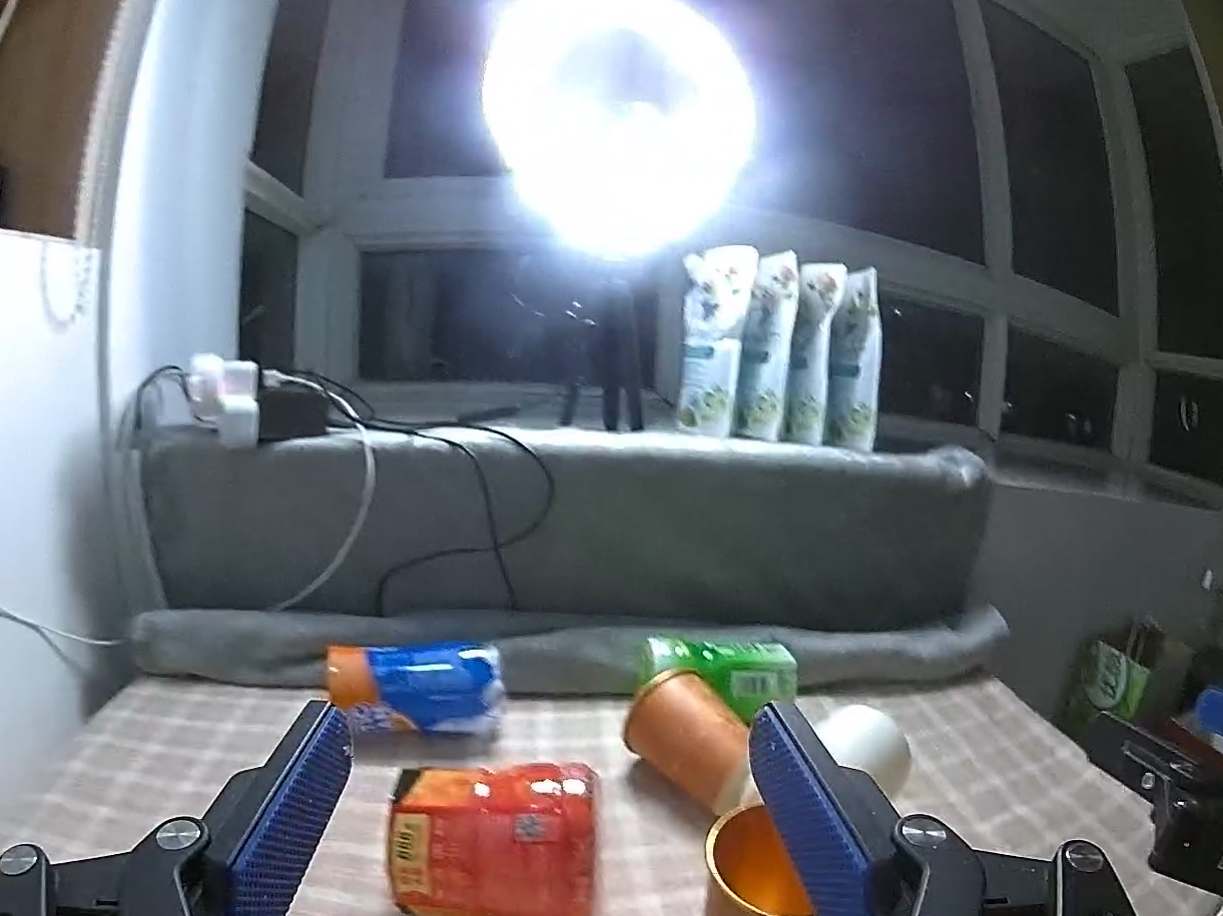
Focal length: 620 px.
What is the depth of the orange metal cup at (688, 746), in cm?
38.5
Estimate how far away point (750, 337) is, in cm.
67.5
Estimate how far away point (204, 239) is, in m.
0.599
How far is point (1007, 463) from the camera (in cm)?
130.1
